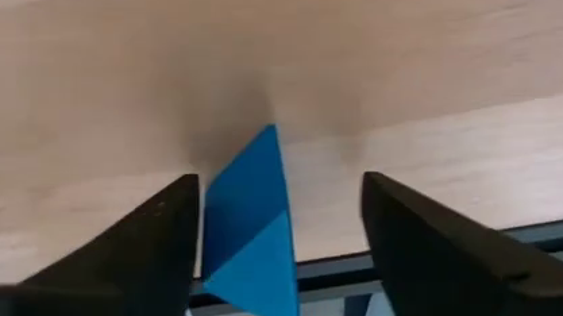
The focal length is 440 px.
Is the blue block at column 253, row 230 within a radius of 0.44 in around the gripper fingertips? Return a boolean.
false

